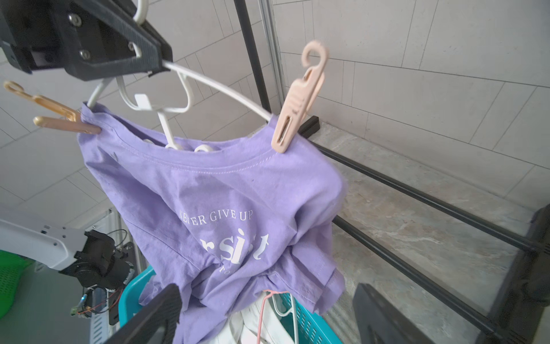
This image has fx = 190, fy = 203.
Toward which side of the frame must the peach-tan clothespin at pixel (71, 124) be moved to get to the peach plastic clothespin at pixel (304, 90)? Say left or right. Right
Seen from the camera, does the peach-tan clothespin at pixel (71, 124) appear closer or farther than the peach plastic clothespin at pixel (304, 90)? Farther
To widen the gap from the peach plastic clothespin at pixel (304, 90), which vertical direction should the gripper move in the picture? Down
